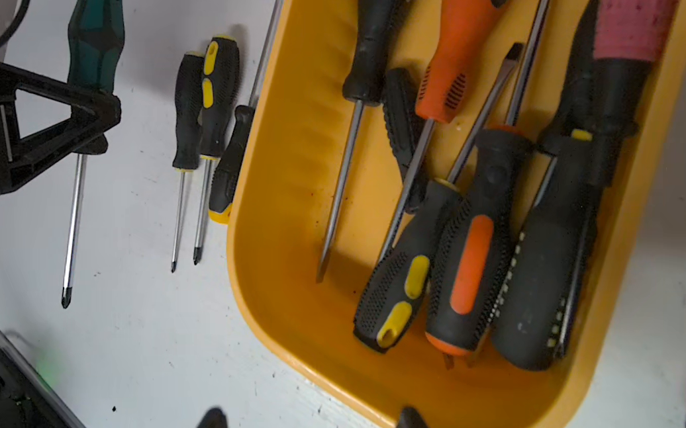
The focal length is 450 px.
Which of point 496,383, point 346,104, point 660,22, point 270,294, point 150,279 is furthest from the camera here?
point 150,279

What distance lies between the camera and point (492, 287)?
200 millimetres

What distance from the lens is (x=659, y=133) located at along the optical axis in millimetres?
144

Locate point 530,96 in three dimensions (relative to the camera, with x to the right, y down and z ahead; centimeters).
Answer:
(8.9, -5.3, 22.0)

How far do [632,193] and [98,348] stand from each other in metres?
0.395

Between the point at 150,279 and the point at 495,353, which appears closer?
the point at 495,353

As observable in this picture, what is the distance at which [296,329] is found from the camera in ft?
0.732

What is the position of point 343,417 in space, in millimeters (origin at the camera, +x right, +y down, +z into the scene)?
(-1, 106, 263)

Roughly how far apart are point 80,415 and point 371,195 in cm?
32.7

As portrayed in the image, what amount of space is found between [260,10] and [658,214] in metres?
0.259

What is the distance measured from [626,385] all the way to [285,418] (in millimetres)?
179

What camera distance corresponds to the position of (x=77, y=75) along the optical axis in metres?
0.243

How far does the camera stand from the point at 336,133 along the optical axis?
26.0 centimetres

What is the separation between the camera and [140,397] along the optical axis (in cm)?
34.7

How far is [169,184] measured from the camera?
34.5 centimetres

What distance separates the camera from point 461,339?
202mm

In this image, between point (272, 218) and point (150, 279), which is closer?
point (272, 218)

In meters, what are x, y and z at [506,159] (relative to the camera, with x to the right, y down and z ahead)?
(0.071, -0.024, 0.204)

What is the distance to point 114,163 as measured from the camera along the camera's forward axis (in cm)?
38.3

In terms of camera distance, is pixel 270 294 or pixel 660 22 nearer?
pixel 660 22

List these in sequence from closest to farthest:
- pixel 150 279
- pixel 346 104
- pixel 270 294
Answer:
pixel 270 294 → pixel 346 104 → pixel 150 279

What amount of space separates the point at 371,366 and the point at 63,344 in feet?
1.109

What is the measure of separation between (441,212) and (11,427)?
1.378ft
